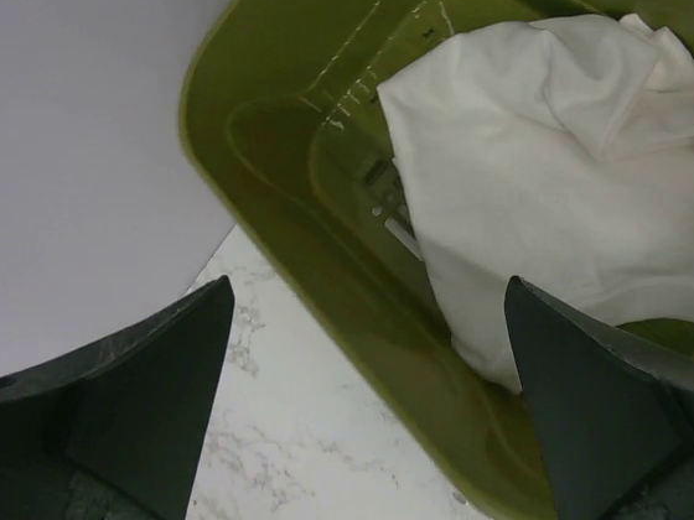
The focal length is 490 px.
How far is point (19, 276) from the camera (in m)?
0.400
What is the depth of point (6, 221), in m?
0.362
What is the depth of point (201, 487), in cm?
49.7
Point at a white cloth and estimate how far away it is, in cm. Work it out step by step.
Pixel: (578, 160)
Opposite edges: (545, 20), (636, 320)
Size in pixels = √((636 - 545)² + (320 - 20)²) = 313 px
Actual size ≈ 21.7 cm
Depth = focal length · actual size / size in pixels = 490 · 21.7 / 313 = 34.0 cm
